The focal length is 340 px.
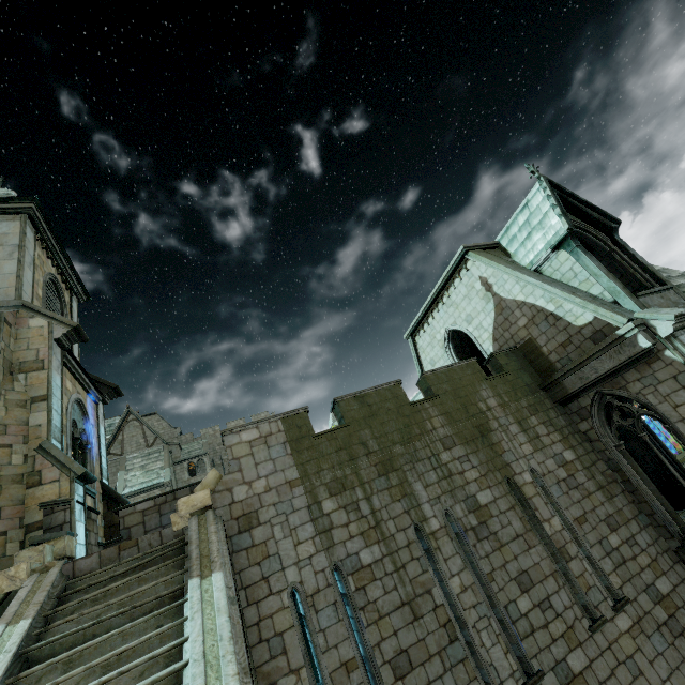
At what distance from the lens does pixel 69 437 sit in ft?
33.4

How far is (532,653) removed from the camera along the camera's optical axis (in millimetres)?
7582

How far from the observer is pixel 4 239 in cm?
1209

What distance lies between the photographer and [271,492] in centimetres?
821

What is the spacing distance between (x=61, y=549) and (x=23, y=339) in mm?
6384

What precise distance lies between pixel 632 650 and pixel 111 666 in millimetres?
10800

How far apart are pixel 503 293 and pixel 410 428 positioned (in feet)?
22.2

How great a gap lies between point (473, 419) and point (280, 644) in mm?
7541

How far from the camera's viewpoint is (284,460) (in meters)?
8.70

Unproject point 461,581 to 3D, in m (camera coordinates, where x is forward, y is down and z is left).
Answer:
(8.07, 5.64, -2.81)

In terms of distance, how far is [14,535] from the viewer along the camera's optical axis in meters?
7.61

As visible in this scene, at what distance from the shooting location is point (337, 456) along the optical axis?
9078 millimetres

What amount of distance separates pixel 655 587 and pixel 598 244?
413 inches

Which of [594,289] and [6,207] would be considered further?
[6,207]

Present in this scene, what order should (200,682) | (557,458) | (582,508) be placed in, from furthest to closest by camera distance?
(557,458) > (582,508) > (200,682)

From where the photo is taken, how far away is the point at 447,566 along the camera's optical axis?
8.18 metres

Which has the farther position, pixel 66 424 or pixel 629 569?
pixel 66 424

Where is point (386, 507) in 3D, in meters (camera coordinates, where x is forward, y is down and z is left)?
(8.62, 4.16, -1.12)

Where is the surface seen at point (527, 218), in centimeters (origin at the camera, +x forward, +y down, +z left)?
(1317, -475, -710)

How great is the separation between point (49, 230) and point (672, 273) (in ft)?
81.4

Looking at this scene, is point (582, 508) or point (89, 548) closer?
point (89, 548)

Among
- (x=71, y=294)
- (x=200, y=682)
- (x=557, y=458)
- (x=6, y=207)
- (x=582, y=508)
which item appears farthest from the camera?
(x=71, y=294)

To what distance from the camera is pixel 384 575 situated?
7789 millimetres
